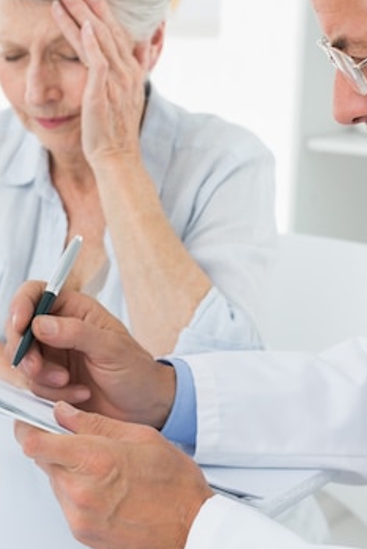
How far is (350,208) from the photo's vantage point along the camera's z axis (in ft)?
7.56

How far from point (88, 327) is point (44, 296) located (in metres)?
0.06

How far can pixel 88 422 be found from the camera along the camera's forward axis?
1015mm

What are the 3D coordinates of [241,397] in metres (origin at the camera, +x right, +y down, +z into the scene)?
(0.06, 0.12, 1.24)

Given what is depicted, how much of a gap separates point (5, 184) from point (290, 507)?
677 mm

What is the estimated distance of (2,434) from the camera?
47.1 inches

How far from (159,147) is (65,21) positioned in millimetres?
219

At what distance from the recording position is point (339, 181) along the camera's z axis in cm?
226

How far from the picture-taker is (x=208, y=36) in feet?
7.77

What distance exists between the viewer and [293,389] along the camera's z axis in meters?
1.26

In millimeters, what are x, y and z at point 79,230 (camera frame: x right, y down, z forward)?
(-135, -57, 1618)

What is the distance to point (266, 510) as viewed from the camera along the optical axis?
109cm

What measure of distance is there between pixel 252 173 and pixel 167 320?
0.26 meters

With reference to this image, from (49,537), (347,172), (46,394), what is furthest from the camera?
(347,172)

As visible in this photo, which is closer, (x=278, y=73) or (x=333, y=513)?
(x=333, y=513)

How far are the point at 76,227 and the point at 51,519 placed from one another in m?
0.66

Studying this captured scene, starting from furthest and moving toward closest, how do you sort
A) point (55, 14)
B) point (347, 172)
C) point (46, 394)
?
point (347, 172), point (55, 14), point (46, 394)

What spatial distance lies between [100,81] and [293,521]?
0.58m

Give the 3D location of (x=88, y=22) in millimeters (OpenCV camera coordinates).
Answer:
(-116, -309, 1515)

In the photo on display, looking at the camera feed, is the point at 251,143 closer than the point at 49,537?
No

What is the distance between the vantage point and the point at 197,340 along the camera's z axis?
143cm

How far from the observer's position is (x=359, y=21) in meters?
1.07
